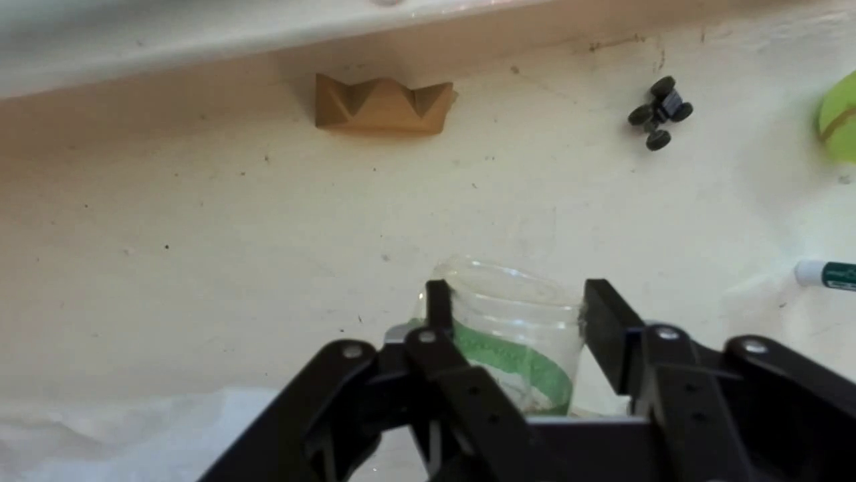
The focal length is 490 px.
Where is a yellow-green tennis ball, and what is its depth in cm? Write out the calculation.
Position in the image: (836, 121)
Endpoints: (837, 84), (837, 159)
Size in the image = 159 − 84 = 75 px
Actual size ≈ 4.6 cm
Depth = focal length × actual size / size in the image = 490 × 4.6 / 75 = 30.1 cm
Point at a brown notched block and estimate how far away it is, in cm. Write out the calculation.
Position in the image: (372, 108)
Endpoints: (316, 102), (448, 110)
Size in the image = √((448 − 316)² + (110 − 102)²) = 132 px
Actual size ≈ 6.5 cm
Depth = focal length × actual size / size in the image = 490 × 6.5 / 132 = 24.1 cm
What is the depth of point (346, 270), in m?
0.254
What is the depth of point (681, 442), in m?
0.080
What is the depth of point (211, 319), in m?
0.239
